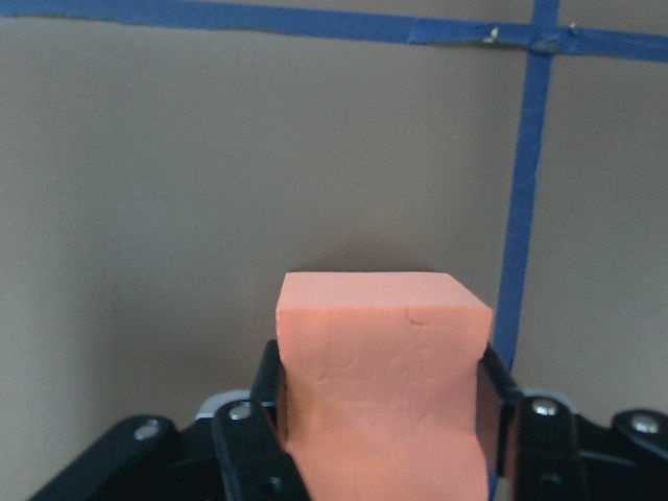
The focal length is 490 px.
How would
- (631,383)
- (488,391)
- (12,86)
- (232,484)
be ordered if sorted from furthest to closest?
(631,383) → (12,86) → (488,391) → (232,484)

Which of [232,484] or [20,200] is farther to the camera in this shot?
[20,200]

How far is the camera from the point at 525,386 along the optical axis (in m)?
0.200

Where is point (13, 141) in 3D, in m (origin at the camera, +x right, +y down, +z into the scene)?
(-0.121, -0.040, 0.179)

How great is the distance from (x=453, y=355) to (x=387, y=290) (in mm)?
29

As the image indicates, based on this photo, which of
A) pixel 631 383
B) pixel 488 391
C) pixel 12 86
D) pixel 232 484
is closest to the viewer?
pixel 232 484

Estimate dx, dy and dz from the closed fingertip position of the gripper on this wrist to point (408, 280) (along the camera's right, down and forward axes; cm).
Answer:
(1.2, -2.8, 1.2)

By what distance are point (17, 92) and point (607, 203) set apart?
0.227m

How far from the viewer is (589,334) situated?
0.198m

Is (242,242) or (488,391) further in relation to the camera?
(242,242)

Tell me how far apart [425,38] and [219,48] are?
76 millimetres

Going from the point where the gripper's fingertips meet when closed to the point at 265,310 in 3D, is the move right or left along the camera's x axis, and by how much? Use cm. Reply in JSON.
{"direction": "left", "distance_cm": 4.1}

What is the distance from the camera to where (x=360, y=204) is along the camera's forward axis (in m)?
0.188

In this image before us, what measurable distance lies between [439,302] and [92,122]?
14.1 cm

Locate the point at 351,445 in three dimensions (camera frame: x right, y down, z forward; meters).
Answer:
(0.002, 0.055, 0.136)

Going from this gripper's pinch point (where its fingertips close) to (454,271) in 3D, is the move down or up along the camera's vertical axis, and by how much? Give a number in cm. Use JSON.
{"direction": "up", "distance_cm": 3.0}

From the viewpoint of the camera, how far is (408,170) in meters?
0.187

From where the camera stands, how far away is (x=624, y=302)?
7.78 inches

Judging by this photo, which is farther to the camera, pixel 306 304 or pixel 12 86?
pixel 12 86

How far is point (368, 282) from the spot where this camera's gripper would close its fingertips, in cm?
2.9

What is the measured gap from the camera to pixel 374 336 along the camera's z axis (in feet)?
0.435

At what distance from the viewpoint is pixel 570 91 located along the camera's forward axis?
0.186 metres

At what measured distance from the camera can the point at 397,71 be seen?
18.2cm

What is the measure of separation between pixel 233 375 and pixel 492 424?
0.106 meters

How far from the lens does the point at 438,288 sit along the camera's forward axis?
157 millimetres

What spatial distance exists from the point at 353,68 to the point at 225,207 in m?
0.071

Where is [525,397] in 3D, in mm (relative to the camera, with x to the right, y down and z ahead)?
(44, 36, 117)
